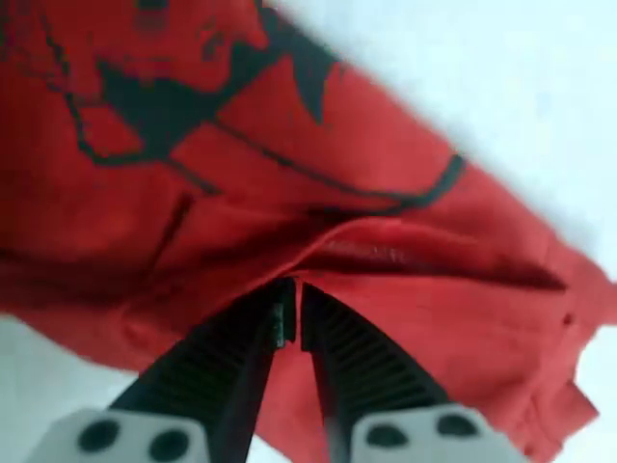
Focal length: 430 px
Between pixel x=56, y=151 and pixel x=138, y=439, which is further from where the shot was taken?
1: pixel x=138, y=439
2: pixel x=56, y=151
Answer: 2
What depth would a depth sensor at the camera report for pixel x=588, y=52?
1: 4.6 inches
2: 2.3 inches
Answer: 1
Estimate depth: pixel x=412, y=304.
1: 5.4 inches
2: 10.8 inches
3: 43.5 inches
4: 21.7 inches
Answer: 1
